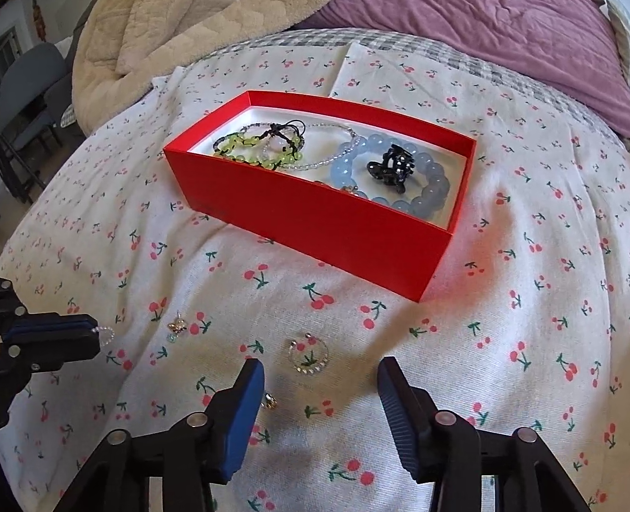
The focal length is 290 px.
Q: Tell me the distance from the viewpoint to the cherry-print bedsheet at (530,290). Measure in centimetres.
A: 13.5 centimetres
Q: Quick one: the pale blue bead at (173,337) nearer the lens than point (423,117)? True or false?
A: true
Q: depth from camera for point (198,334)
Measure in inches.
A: 5.6 inches
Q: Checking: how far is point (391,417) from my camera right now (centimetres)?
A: 9.0 centimetres
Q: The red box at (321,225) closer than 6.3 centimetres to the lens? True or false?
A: false
